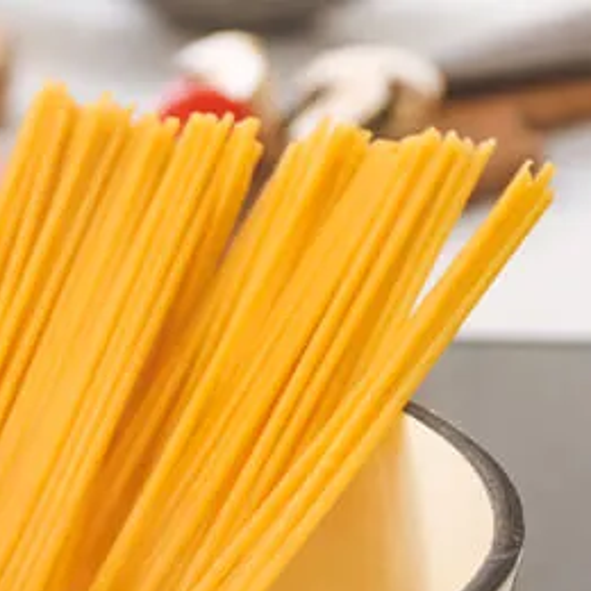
The estimate for the length of the mushroom at (369, 92) is 4.8 cm.
